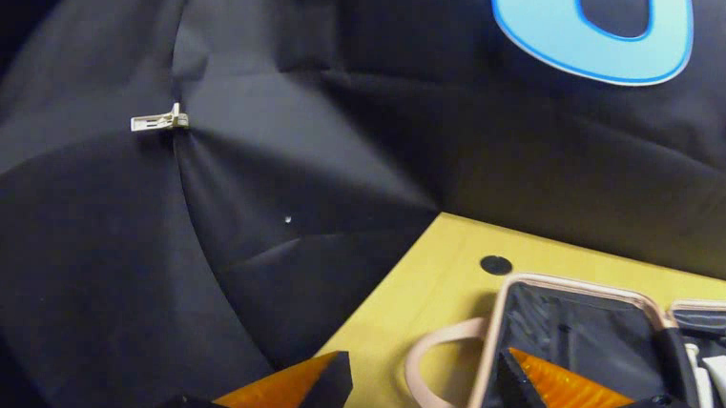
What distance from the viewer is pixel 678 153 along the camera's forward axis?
0.846 feet

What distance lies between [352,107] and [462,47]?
0.689 ft

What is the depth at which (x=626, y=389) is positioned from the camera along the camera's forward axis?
161 millimetres

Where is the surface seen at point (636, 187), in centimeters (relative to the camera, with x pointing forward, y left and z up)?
(33.7, -41.2, 3.7)

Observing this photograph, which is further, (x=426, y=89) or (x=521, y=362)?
(x=426, y=89)

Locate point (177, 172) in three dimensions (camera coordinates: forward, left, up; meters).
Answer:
(0.451, 0.318, 0.063)

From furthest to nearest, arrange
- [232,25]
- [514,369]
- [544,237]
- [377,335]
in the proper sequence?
[544,237] > [232,25] > [377,335] > [514,369]

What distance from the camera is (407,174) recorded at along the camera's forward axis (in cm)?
57.3

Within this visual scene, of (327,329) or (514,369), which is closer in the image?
(514,369)

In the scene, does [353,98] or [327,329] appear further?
[327,329]

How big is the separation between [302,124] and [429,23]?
272mm

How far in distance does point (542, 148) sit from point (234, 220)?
20.79 inches

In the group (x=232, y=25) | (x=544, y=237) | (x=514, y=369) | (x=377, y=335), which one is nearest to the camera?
(x=514, y=369)

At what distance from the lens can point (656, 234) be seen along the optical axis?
36.2cm

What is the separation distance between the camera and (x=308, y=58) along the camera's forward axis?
457 mm

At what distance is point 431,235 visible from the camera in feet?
1.834

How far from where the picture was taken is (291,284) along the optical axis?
590 millimetres

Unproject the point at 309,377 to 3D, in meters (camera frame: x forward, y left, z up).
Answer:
(0.117, 0.029, -0.086)

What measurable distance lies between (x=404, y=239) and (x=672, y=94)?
578 millimetres

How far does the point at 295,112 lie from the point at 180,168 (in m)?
0.222

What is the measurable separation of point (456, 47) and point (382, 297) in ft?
1.333

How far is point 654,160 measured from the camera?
0.953 feet

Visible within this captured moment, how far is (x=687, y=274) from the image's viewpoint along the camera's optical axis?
1.158 feet
